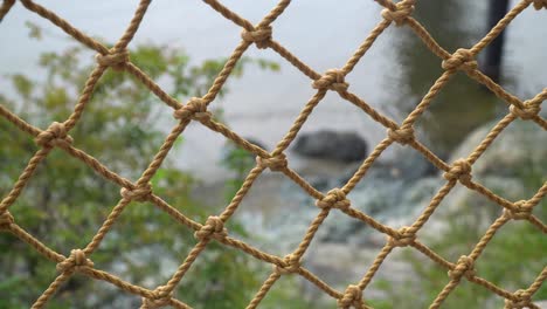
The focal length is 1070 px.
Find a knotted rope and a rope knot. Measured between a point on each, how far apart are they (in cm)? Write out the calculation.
Knotted rope: pixel (331, 81), depth ≈ 132.3 cm
Rope knot: pixel (54, 136), depth ≈ 121.9 cm
Gap in the image plane ≈ 32.8 cm
Depth gap = 132.3 - 121.9 = 10.4 cm
Distance = √(gap in the image plane² + depth gap²) = √(32.8² + 10.4²) = 34.4 cm
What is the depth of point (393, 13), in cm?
133.3
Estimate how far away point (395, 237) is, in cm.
140.8
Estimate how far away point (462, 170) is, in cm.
141.0
